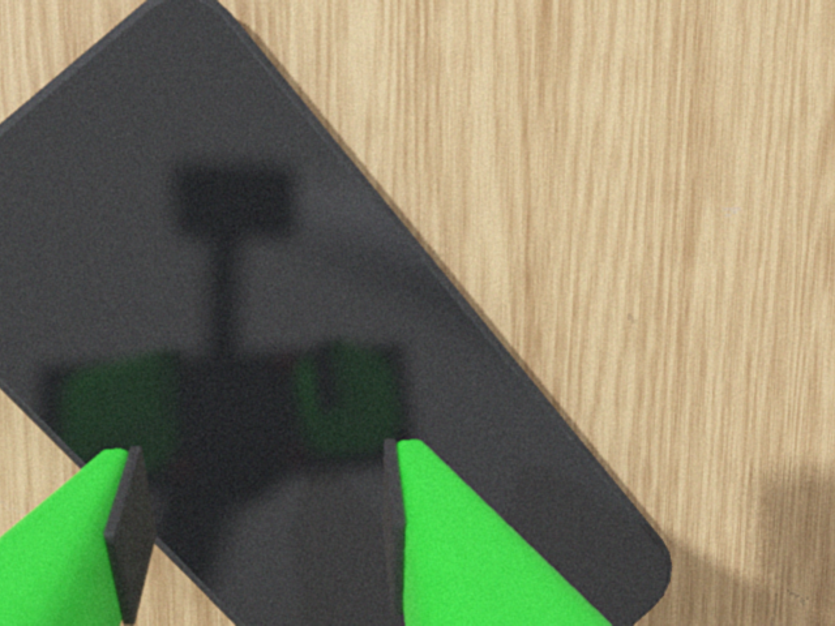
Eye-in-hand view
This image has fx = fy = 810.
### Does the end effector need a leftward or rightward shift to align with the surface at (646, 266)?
Right.

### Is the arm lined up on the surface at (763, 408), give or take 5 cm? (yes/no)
No.

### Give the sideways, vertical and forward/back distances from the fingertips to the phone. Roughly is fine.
1 cm left / 0 cm up / 4 cm forward.

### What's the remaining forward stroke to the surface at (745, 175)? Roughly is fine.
7 cm.

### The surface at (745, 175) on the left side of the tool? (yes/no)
No.

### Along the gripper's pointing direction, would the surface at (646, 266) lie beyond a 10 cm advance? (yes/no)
No.

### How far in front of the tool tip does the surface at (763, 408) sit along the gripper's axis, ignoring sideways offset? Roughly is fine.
5 cm.

